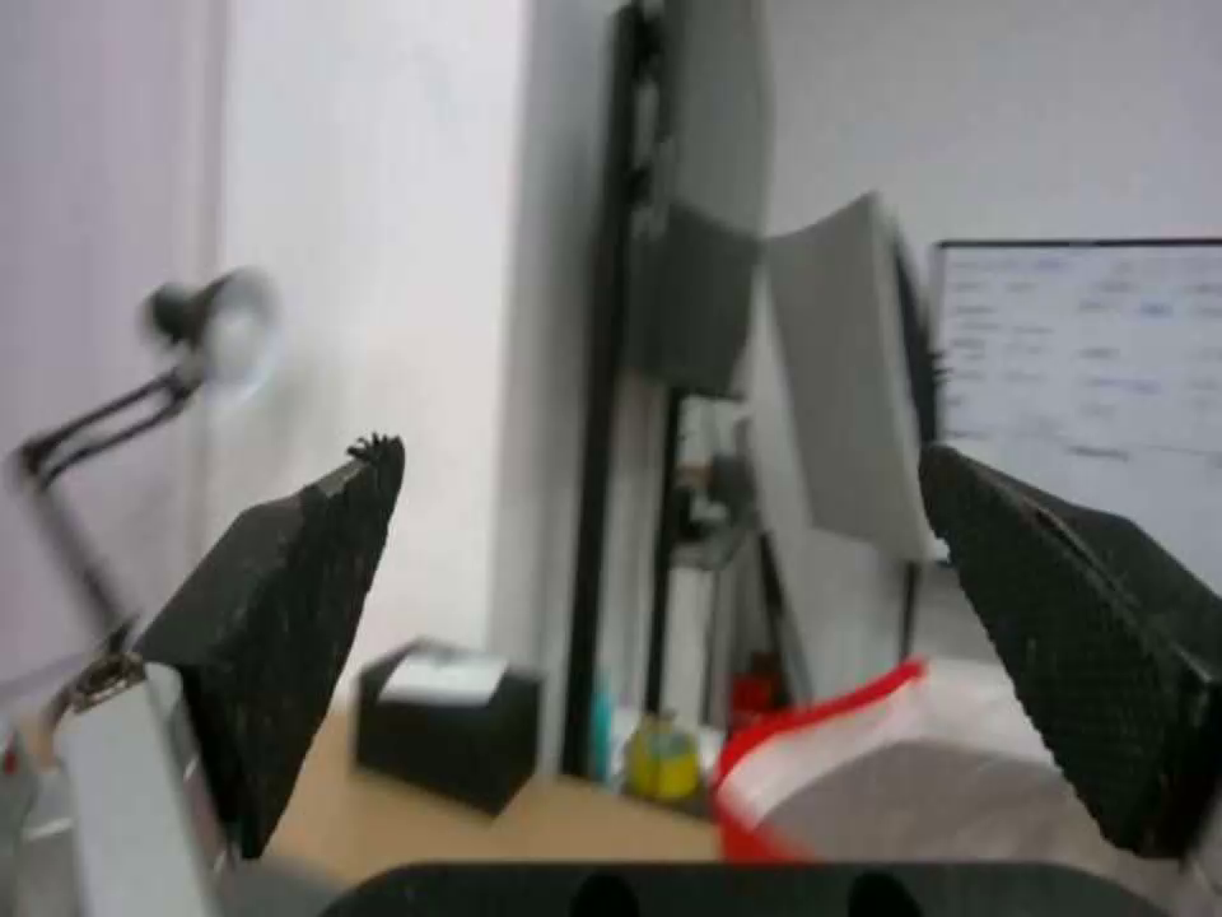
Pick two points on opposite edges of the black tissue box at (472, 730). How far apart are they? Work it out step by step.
True size ≈ 22.3 cm
Edge pixels: (359, 690), (535, 753)
Size in the image = √((535 − 359)² + (753 − 690)²) = 187 px
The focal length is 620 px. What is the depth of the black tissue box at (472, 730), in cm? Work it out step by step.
Distance = focal length × true size ÷ size in the image = 620 × 22.3 ÷ 187 = 73.9 cm
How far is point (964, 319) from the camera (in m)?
2.38
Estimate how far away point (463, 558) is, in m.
0.85
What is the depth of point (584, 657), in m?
0.95
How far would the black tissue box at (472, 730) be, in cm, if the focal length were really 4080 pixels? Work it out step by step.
Distance = focal length × true size ÷ size in the image = 4080 × 22.3 ÷ 187 = 486.5 cm
